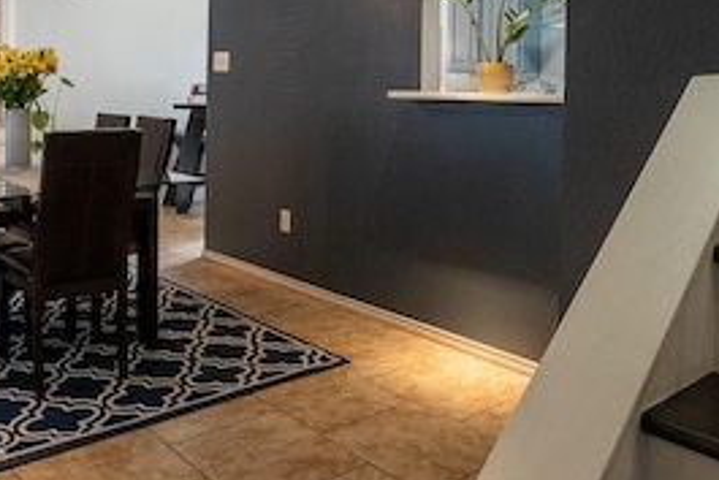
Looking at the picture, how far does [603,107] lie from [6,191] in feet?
7.92

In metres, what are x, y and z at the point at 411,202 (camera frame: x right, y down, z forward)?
(0.23, -0.20, 3.69)

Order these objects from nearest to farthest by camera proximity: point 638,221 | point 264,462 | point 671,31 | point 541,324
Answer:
point 638,221
point 671,31
point 264,462
point 541,324

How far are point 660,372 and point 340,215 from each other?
3072 millimetres

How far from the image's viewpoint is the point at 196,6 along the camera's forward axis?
279 inches

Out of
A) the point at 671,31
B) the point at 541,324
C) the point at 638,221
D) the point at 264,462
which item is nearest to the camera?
the point at 638,221

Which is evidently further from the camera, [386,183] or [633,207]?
[386,183]

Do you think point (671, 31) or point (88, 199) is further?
point (88, 199)

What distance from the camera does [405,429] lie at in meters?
2.73

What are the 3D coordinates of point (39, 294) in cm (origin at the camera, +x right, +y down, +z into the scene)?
(-119, 19, 269)

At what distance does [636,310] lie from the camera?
1.04m

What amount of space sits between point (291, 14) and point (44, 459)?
2.75 metres

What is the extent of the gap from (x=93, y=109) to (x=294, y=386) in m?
4.43

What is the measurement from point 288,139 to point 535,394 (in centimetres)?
346

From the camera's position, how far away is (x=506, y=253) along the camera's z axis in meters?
3.35

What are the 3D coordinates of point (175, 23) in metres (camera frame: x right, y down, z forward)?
(-1.83, -2.14, 6.95)

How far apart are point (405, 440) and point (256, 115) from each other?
246 cm

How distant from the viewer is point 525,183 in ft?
10.6

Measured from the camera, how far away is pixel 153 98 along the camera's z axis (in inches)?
273

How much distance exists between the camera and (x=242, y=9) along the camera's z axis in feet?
14.7

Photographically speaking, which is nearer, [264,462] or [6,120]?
[264,462]

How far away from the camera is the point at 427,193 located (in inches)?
142

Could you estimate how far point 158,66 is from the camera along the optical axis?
6.91 meters
